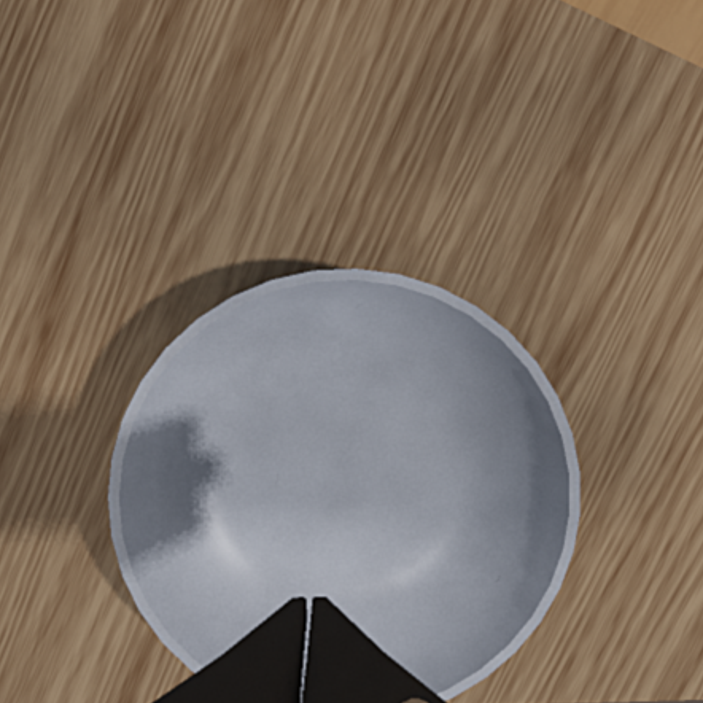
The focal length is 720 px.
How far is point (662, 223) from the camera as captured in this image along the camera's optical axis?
0.23 m

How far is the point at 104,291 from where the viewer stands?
22.5cm

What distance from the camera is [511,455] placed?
223mm

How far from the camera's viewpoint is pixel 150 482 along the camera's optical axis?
0.709 ft

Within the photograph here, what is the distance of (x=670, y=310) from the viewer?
0.23 metres

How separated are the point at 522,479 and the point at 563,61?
0.13 meters

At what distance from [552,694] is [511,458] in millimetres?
89

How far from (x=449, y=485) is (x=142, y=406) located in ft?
0.32

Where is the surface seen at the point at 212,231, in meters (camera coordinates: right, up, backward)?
(-0.043, 0.037, -0.222)

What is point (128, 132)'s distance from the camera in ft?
0.71

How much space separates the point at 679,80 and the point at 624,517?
140mm

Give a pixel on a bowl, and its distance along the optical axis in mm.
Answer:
(347, 474), 232 mm

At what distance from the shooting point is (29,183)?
21.9 cm

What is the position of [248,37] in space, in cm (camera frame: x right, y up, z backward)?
(-3.1, 9.4, -21.3)

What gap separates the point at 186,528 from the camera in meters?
0.23
